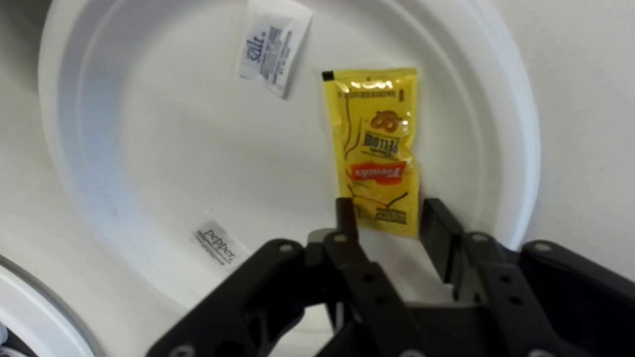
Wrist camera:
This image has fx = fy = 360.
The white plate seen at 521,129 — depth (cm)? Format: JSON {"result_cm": 12.7}
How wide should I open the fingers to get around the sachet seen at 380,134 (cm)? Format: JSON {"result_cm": 3.4}
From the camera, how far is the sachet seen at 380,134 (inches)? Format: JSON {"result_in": 6.0}
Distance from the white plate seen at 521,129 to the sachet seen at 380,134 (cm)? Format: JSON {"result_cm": 5.1}
